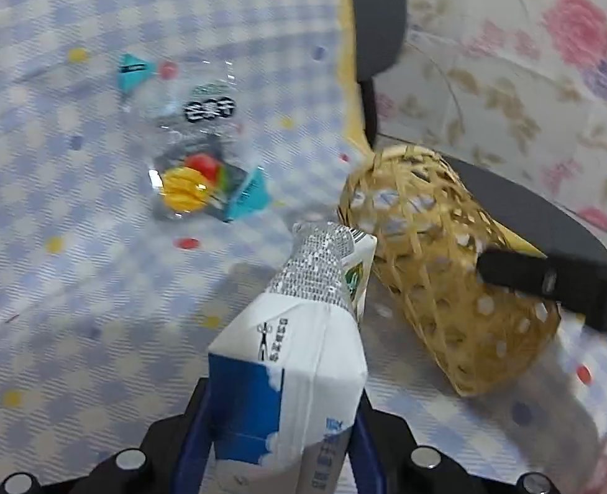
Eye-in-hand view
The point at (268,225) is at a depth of 11.8 in.
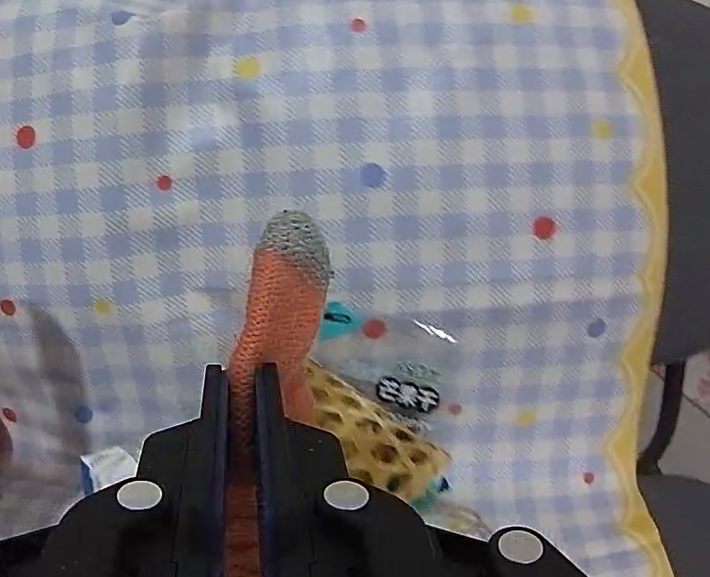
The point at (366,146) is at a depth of 13.1 in.
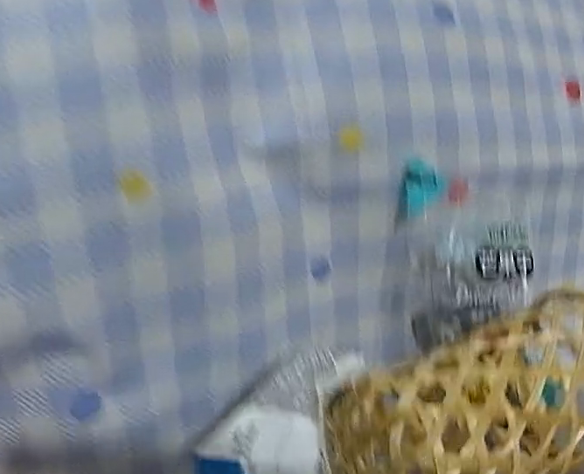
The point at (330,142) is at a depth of 9.8 in.
